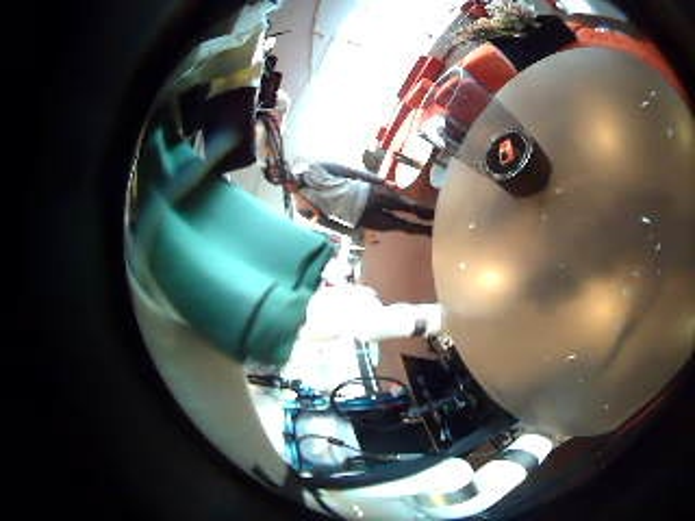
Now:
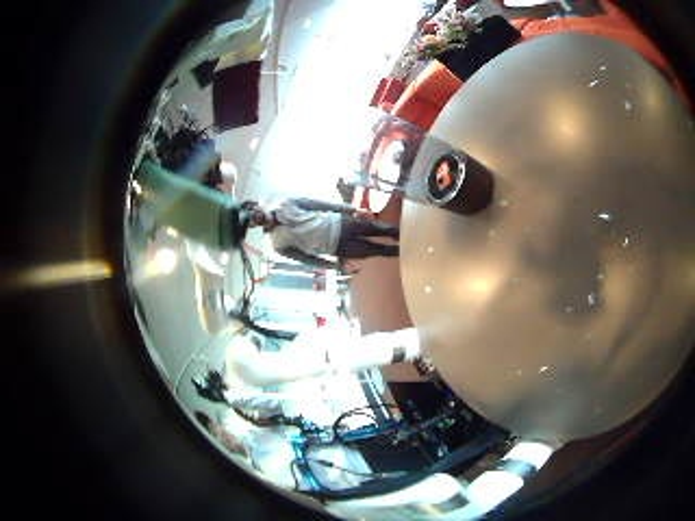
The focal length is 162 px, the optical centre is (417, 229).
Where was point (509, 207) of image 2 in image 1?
[562, 196]
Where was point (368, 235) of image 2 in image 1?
[391, 209]
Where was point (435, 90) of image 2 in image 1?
[485, 72]
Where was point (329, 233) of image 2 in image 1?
[354, 200]
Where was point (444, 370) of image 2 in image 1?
[463, 350]
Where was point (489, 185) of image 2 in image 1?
[546, 171]
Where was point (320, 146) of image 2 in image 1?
[352, 115]
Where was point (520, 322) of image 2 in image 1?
[556, 308]
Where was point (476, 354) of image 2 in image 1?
[504, 337]
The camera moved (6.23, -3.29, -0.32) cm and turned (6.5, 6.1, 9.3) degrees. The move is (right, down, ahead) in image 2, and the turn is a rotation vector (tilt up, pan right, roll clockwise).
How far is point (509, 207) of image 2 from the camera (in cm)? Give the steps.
In image 1: (562, 196)
Lens distortion: too large to triangulate
Depth: about 26.6 cm
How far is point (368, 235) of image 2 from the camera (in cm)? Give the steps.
In image 1: (391, 209)
Lens distortion: small
Corrected for the turn = (391, 209) rotated by (-6.5, -6.1, -9.3) degrees = (372, 233)
Parallax in x = 372 - 368 = 4 px, too small to triangulate
Depth: about 137.0 cm
